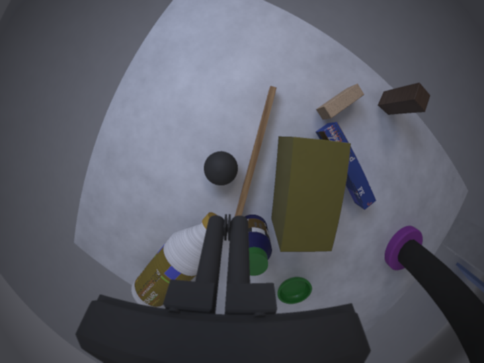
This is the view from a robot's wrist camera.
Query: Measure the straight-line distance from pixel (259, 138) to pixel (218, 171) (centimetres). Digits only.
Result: 7
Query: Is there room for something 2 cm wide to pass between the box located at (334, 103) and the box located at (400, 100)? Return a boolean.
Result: True
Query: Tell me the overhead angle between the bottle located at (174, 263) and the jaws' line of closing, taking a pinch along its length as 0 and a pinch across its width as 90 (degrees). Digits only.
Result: 49
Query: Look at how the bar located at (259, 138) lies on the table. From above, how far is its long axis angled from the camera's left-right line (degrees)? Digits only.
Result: 75
